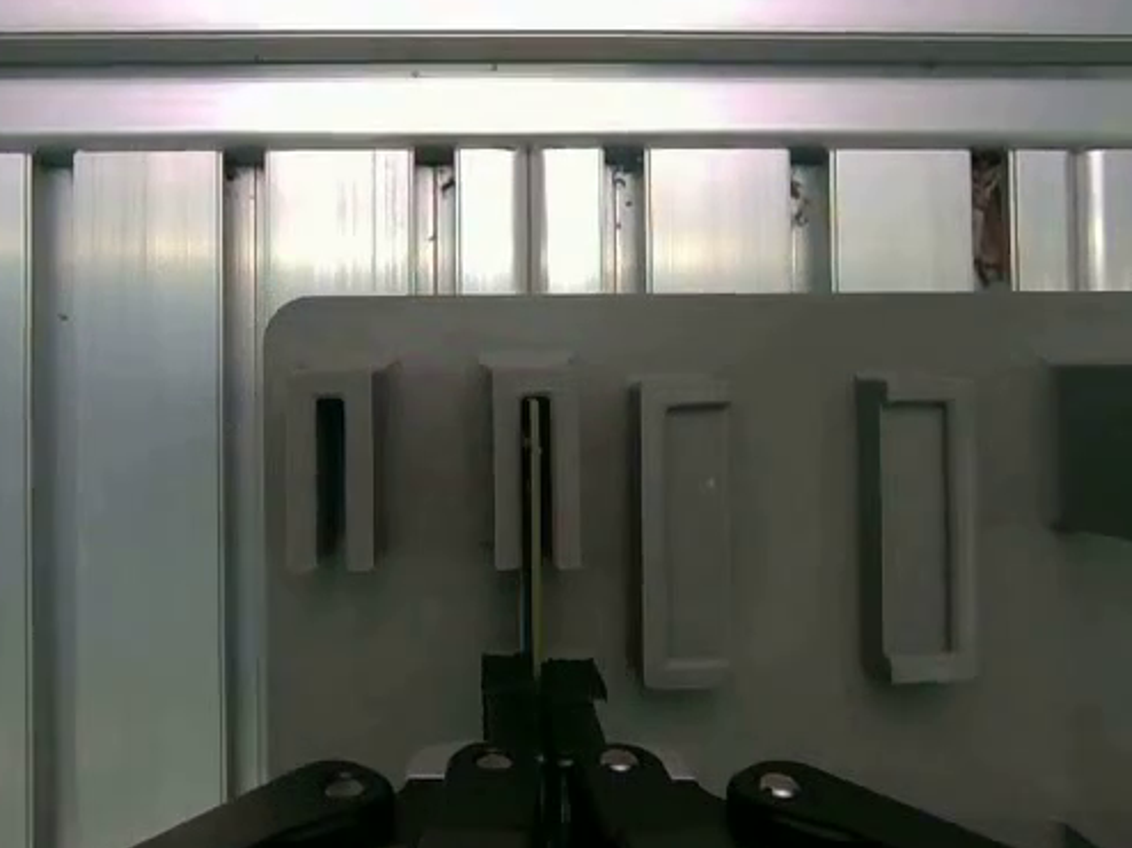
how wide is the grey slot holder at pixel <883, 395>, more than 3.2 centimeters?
No
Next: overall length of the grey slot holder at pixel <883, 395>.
Approximately 5.8 centimeters
